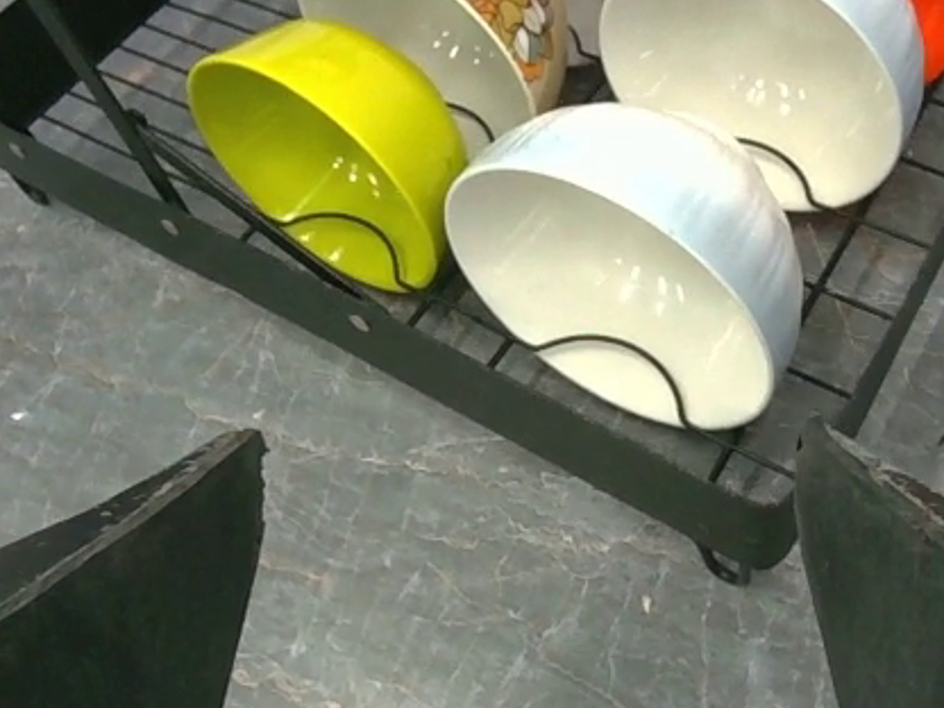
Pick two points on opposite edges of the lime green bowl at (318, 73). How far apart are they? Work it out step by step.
Actual size ~ 9.6 cm
Opposite edges: (242, 43), (445, 247)
Size in pixels = sqrt((445 - 242)**2 + (247 - 43)**2) = 288 px
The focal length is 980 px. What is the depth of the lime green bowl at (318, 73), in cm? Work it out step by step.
Depth = focal length * actual size / size in pixels = 980 * 9.6 / 288 = 32.7 cm
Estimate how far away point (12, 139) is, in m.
0.40
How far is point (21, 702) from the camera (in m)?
0.08
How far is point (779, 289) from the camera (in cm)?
27.5
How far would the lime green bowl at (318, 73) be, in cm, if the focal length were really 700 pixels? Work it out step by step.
Depth = focal length * actual size / size in pixels = 700 * 9.6 / 288 = 23.3 cm
